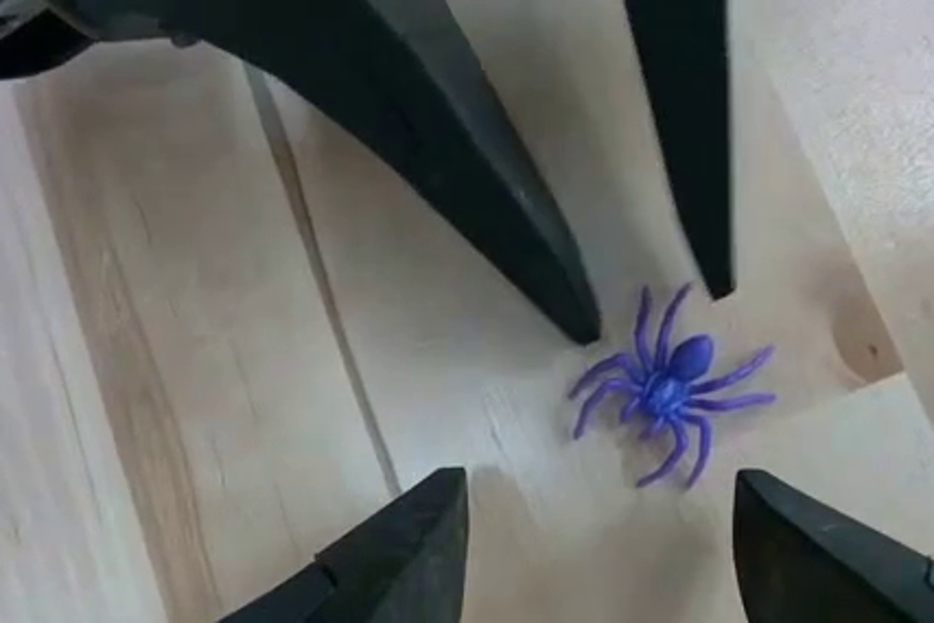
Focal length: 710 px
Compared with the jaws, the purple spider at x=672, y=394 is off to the right.
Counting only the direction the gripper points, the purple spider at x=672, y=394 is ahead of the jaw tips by 0.014 meters.
